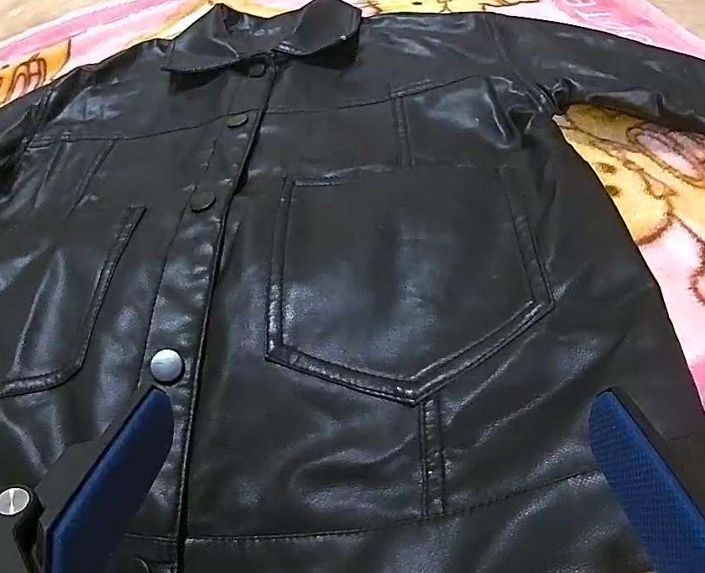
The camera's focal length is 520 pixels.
How far does pixel (71, 406) lie from the point of view of this shot (metres)? Answer: about 0.217 m
I'd like the distance from the camera to pixel (566, 363). [metres] Answer: about 0.192 m
As seen in the photo, which lies farther from the camera: pixel (581, 541) or pixel (6, 244)? Answer: pixel (6, 244)
Distance from camera: which is greater, pixel (505, 321) or pixel (312, 209)? Answer: pixel (312, 209)
depth of pixel (255, 225)
[metres] Answer: about 0.283 m
